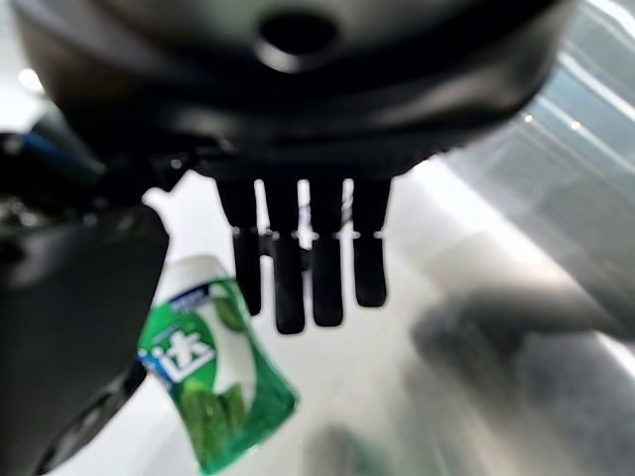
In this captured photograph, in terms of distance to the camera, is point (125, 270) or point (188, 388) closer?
point (125, 270)

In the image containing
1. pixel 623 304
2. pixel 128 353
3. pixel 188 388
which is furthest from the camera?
pixel 623 304

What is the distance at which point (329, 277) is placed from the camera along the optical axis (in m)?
0.115

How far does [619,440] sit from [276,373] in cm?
24.6

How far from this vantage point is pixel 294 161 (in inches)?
2.64

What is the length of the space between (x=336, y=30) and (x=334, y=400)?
0.212 m

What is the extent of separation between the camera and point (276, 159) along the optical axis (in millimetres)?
66

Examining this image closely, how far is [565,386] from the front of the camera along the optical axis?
21.1 cm

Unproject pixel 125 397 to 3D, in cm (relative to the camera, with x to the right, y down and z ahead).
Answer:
(-5.0, 3.9, 7.9)

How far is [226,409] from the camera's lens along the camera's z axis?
0.107m

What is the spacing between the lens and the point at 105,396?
0.232 ft

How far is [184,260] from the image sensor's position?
0.388 ft

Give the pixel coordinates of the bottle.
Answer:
(215, 398)

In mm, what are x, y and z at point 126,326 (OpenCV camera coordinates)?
(-44, 18, 69)

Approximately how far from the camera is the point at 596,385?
21.0 cm

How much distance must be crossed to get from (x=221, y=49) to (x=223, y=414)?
0.109m

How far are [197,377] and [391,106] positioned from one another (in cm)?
10.5

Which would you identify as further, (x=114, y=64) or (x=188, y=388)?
(x=188, y=388)
